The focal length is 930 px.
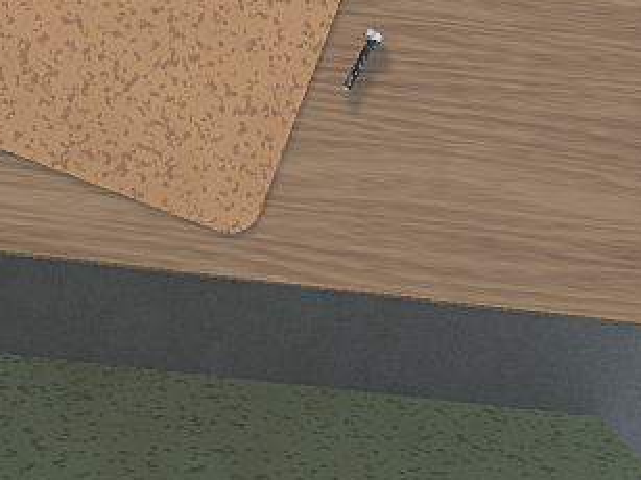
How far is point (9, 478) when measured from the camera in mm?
773

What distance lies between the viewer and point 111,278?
1092mm

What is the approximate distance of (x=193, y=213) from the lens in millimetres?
443

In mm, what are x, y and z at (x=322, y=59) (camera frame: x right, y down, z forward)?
(1, -82, 437)

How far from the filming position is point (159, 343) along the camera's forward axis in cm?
110.8

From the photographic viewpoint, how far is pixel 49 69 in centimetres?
42.9

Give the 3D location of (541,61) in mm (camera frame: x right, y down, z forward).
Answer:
(102, -82, 443)

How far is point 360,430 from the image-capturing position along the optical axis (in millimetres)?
997

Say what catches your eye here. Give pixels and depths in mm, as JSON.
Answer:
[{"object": "bolt", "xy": [364, 55], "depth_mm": 431}]

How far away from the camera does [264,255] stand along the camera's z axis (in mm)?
451

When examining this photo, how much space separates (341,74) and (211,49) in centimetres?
6.0

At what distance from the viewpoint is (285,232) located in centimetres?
44.9
